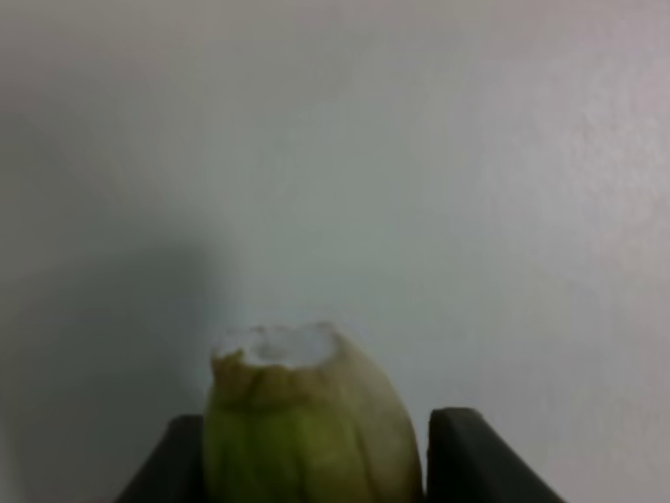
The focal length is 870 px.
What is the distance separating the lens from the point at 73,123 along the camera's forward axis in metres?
0.133

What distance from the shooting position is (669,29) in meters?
0.155

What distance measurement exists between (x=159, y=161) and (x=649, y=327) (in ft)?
0.332

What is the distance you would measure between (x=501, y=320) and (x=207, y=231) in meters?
0.059

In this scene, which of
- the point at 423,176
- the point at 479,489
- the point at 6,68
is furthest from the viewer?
the point at 423,176

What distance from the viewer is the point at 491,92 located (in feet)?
0.493

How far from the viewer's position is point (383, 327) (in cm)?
16.0

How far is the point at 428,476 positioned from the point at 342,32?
70 millimetres

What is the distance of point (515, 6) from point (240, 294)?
0.066 meters

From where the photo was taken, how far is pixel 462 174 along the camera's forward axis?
0.154 metres

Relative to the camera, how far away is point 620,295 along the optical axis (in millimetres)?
171

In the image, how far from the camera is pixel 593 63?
154 millimetres

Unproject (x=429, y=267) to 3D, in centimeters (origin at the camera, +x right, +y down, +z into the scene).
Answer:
(1.7, 0.3, 15.8)

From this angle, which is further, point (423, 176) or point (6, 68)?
point (423, 176)

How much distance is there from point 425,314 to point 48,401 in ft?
0.224

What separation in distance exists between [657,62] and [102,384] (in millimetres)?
111

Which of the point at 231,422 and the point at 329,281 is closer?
the point at 231,422

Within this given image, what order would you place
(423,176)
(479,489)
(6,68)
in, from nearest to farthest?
1. (479,489)
2. (6,68)
3. (423,176)

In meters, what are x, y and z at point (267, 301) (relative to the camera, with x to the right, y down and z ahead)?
(-0.012, 0.009, 0.152)

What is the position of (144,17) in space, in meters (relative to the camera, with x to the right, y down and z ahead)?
(-0.028, -0.035, 0.131)

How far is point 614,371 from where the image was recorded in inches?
6.97

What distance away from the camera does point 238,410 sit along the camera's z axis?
0.306 ft
